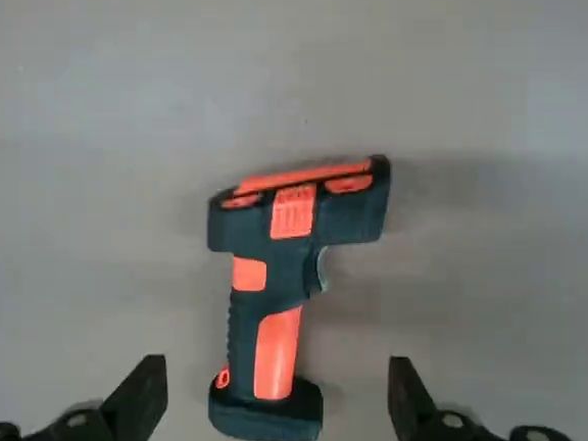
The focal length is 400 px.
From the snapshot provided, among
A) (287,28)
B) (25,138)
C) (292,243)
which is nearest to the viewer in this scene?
(292,243)

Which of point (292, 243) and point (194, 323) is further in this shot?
point (194, 323)

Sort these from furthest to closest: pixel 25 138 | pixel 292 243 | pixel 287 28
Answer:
pixel 25 138
pixel 287 28
pixel 292 243

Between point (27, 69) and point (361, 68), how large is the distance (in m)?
0.211

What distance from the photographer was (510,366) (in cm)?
27.4

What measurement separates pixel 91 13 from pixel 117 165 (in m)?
0.092

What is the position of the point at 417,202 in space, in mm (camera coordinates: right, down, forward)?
(80, -11, 256)

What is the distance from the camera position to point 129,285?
28.0 centimetres

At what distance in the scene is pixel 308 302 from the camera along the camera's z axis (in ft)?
0.898

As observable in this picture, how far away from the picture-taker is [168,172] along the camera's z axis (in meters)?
0.263

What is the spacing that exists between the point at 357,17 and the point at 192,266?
0.191 metres

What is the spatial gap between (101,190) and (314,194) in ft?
0.514

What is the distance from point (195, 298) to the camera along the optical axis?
0.279 m

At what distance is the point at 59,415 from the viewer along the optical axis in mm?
304

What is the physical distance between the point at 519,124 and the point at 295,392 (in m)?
0.224

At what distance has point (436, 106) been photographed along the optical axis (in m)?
0.244

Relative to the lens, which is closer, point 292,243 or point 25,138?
point 292,243

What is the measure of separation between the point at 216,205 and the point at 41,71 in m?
0.152

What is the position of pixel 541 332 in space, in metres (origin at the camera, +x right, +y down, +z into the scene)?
(0.172, 0.078, 0.267)

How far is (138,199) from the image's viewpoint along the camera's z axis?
267 mm

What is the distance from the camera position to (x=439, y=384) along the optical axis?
0.915ft

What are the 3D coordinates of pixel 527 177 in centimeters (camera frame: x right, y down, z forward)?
(14.8, -2.8, 24.9)

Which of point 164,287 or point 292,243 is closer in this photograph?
point 292,243
